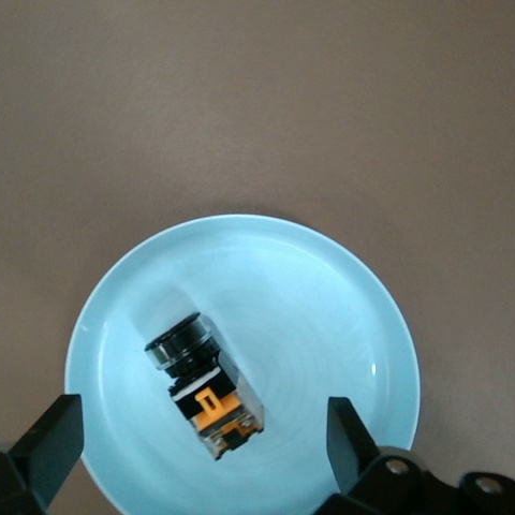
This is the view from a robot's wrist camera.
4 cm forward along the gripper axis — would that still leave it short of the blue plate at (335, 312)? Format: JSON
Answer:
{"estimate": true}
The gripper should point straight at the orange switch at (203, 383). How far must it move in each in-plane direction? [cm] Format: JSON Use signs: + is right and down.
Answer:
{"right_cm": -0.3, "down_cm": 0.0}
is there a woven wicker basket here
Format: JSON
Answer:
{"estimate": false}
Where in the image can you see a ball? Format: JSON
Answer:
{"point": null}
